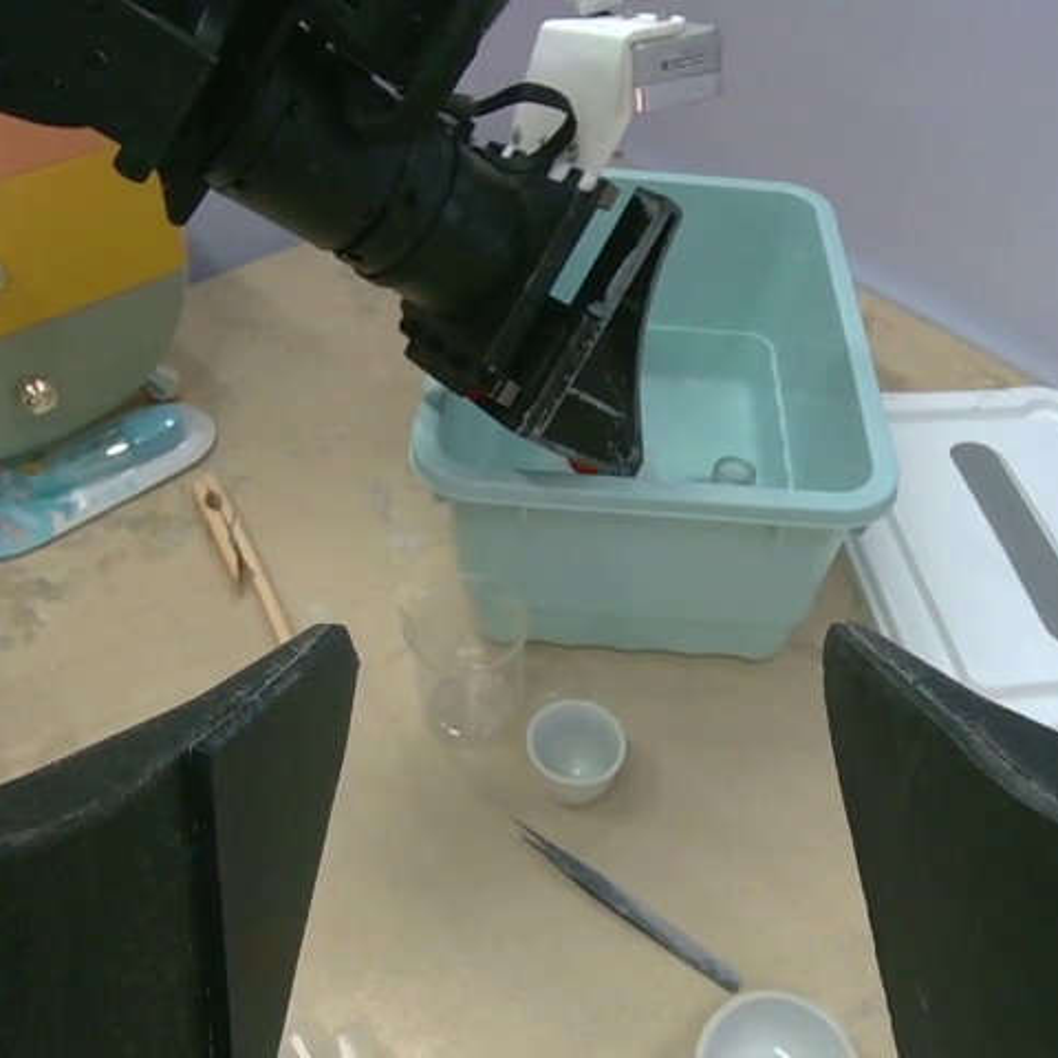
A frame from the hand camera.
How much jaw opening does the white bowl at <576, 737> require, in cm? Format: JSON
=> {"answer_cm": 5}
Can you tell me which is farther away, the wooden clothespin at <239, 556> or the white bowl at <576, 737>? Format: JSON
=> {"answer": "wooden clothespin"}
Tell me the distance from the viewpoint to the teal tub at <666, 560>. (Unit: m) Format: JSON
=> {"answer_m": 0.44}
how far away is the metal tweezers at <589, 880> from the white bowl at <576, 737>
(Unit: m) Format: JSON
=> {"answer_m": 0.07}
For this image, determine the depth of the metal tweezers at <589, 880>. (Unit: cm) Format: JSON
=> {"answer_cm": 43}
